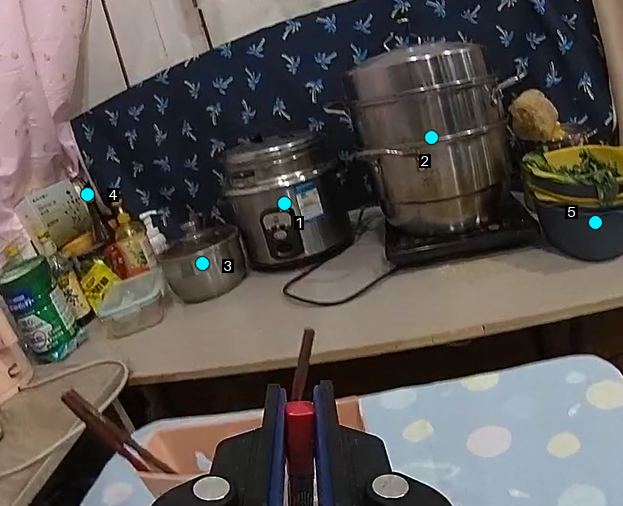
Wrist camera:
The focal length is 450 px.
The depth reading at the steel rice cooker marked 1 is 89.6 cm.
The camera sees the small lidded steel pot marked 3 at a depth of 91.3 cm.
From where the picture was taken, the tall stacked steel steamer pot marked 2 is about 71.5 cm away.
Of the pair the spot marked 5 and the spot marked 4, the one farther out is the spot marked 4.
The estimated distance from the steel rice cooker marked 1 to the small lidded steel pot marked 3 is 20.5 cm.
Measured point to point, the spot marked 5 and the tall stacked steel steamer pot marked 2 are 29.7 cm apart.
